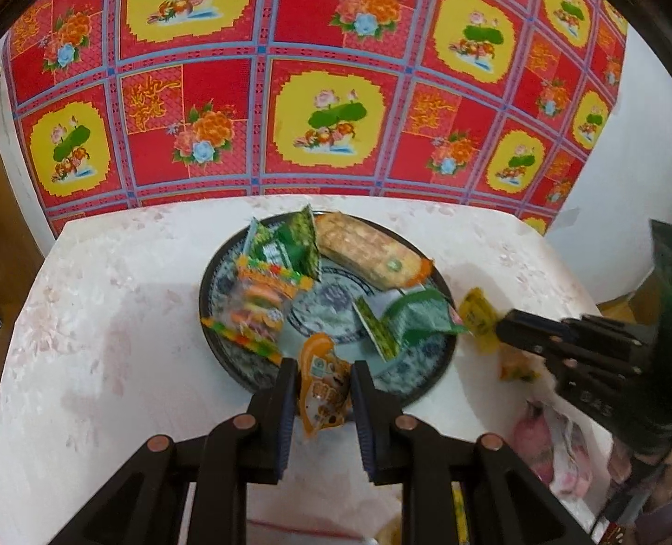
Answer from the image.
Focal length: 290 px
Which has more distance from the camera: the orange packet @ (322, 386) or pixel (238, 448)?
The orange packet @ (322, 386).
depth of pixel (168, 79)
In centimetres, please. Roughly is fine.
18 cm.
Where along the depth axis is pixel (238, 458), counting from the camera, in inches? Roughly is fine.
2 in.
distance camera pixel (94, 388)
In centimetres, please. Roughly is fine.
12 cm.
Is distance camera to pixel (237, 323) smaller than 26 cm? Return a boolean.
True
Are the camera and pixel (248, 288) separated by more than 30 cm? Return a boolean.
False
